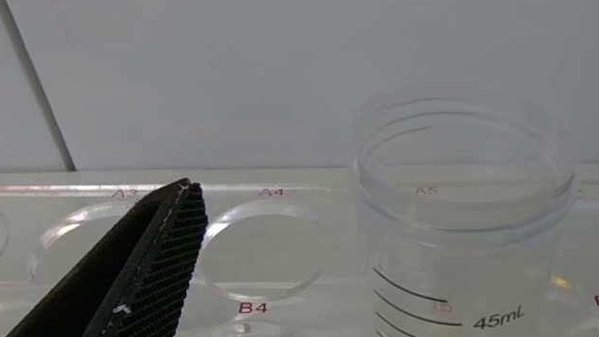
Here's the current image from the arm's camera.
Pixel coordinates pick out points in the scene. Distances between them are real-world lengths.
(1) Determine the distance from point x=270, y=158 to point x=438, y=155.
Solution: about 7.3 cm
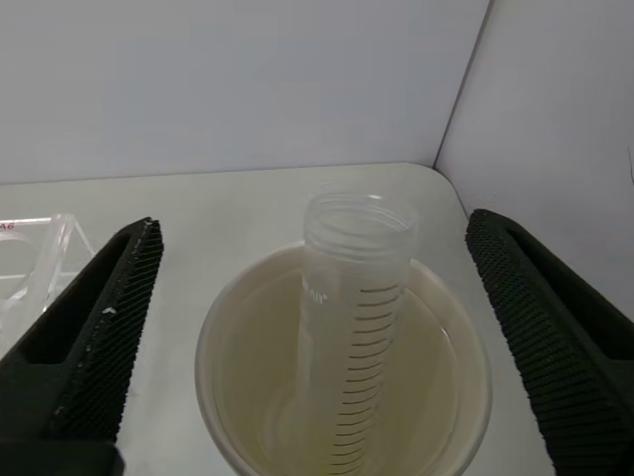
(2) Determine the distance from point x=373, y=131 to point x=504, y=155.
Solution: about 8.2 cm
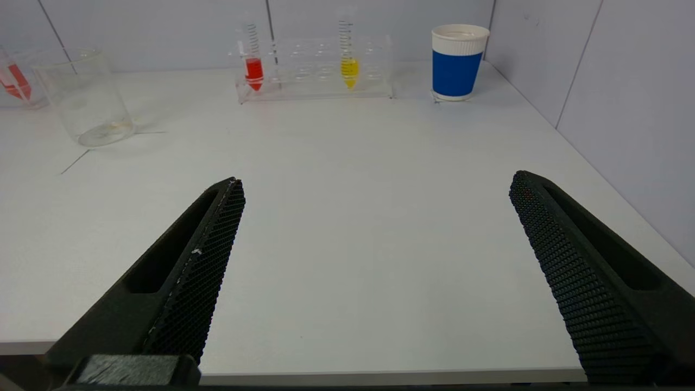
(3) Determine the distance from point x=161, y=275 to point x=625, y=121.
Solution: about 40.5 cm
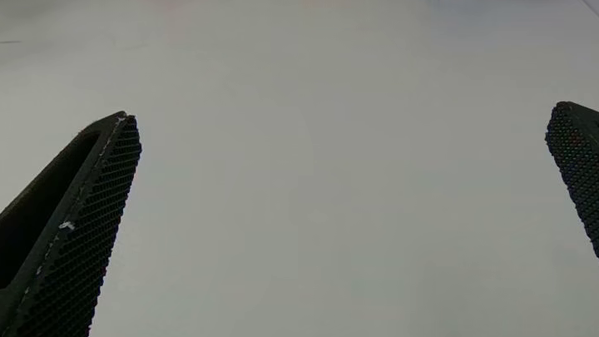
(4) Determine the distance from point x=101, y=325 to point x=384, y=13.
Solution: about 35.9 cm
